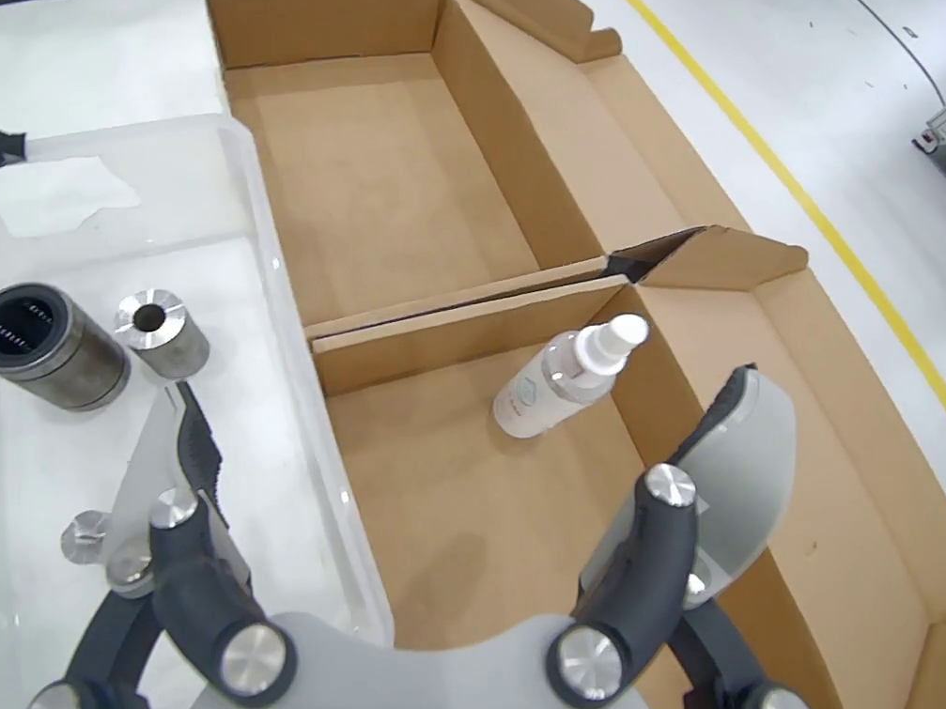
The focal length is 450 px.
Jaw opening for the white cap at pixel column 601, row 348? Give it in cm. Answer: Somewhere near 3.3 cm.
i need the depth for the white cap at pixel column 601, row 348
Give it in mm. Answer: Somewhere near 204 mm.
